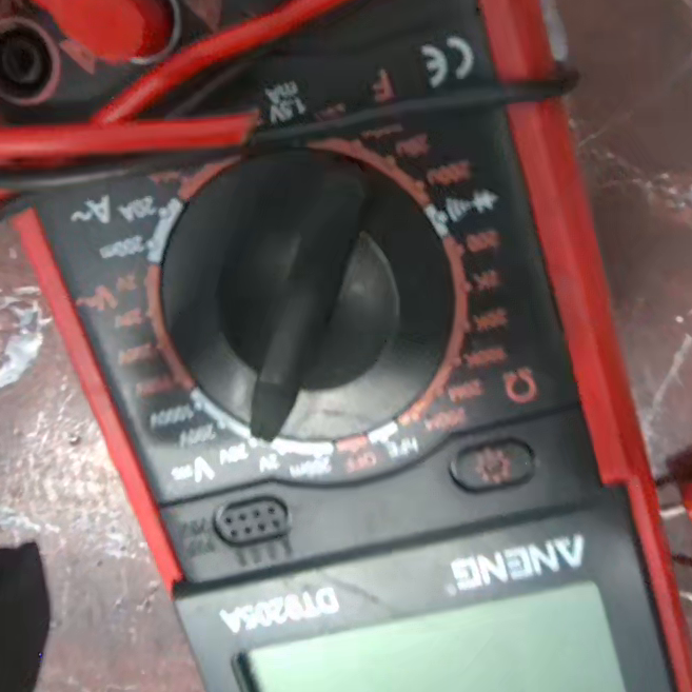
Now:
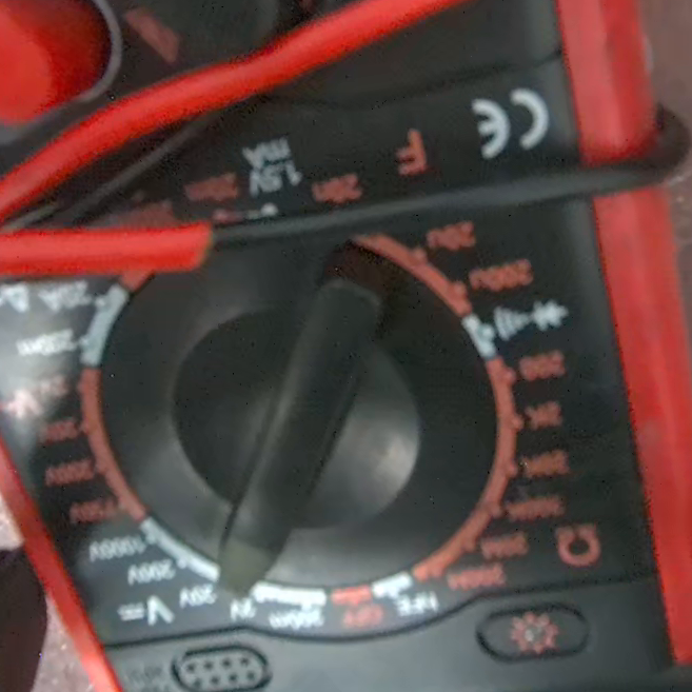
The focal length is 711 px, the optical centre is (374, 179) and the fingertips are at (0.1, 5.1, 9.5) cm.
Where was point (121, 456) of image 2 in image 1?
[175, 337]
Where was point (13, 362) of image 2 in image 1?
[95, 265]
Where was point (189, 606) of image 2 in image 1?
[227, 464]
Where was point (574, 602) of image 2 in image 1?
[521, 436]
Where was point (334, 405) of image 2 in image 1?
[331, 280]
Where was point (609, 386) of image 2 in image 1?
[531, 253]
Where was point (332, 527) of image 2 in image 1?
[334, 384]
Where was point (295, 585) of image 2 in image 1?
[308, 438]
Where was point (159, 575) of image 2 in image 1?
[204, 437]
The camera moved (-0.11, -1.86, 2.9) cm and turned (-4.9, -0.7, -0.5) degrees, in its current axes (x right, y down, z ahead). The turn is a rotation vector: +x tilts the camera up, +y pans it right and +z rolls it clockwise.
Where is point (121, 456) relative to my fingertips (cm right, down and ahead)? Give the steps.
In image 1: (175, 337)
Lens distortion: small
Without the rotation = (175, 337) rotated by (4.9, 0.7, 0.5) degrees = (186, 272)
Disparity in y = 272 - 456 = -184 px
Pixels from centre = 272 - 179 = 93 px
Depth = (focal length * move down - pixels from centre * move ahead) / disparity = (711 * (-1.86) - 93 * 2.9) / (-184) = (-1322.46 - 269.7) / (-184) = -1592.16 / (-184) = 8.7 cm
Right of the camera ~ -3.1 cm
Down from the camera ~ 3.1 cm
Offset = (right, down, depth) - fingertips = (-3.1, 3.1, 8.7) - (0.1, 5.1, 9.5) = (-3.2, -2.0, -0.8) cm
Would the fingertips close on that exact spot? no
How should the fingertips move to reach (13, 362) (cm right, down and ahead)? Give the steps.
In image 1: (95, 265)
Lens distortion: small
Without the rotation = (95, 265) rotated by (4.9, 0.7, 0.5) degrees = (106, 201)
Disparity in y = 201 - 362 = -161 px
Pixels from centre = 201 - 179 = 22 px
Depth = (focal length * move down - pixels from centre * move ahead) / disparity = (711 * (-1.86) - 22 * 2.9) / (-161) = (-1322.46 - 63.8) / (-161) = -1386.26 / (-161) = 8.6 cm
Right of the camera = (x - centre x) * depth / focal length = (13 - 374) * 8.6 / 711 = -4.4 cm
Down from the camera = (y - centre y) * depth / focal length = (362 - 179) * 8.6 / 711 = 2.2 cm
Offset = (right, down, depth) - fingertips = (-4.4, 2.2, 8.6) - (0.1, 5.1, 9.5) = (-4.5, -2.9, -0.9) cm
Would the fingertips close on that exact spot? no
